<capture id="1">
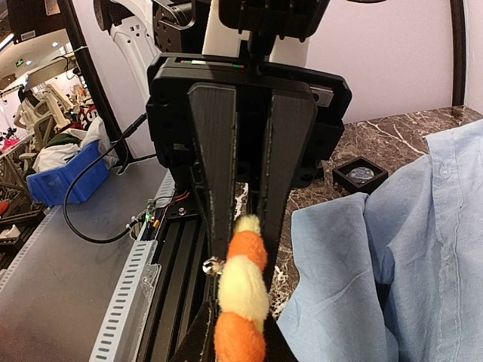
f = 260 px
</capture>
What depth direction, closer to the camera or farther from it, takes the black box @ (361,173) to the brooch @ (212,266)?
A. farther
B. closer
B
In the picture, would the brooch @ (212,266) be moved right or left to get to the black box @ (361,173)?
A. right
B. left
A
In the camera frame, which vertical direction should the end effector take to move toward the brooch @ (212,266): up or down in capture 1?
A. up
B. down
A
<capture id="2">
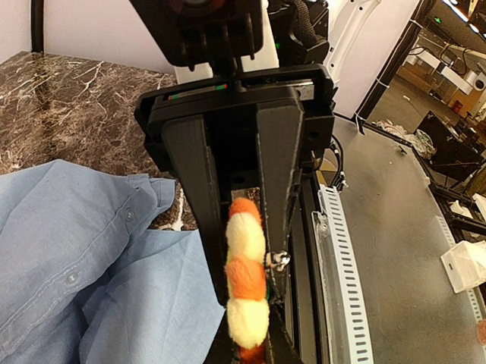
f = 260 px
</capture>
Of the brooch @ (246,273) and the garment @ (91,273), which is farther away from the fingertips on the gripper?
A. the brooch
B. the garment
B
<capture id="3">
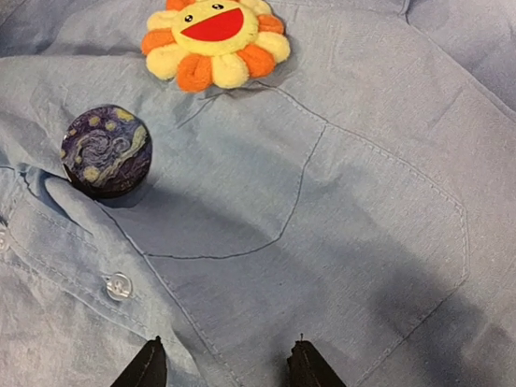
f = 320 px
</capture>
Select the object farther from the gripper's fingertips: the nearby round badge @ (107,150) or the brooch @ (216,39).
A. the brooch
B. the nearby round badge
A
